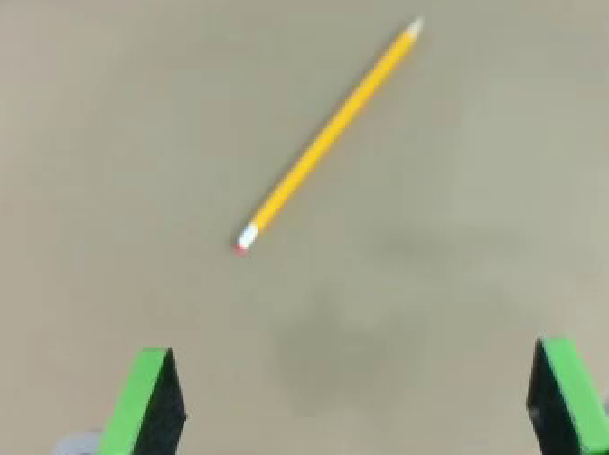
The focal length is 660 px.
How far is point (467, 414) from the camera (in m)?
0.383
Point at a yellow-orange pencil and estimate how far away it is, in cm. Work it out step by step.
Location: (407, 38)
Opposite edges: (236, 248), (422, 20)
Span in pixels = √((422 − 236)² + (248 − 20)²) = 294 px
Physical span ≈ 15.5 cm
Depth = focal length × physical span ÷ span in pixels = 660 × 15.5 ÷ 294 = 34.8 cm
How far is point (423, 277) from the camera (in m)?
0.364
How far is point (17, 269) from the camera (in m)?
0.320
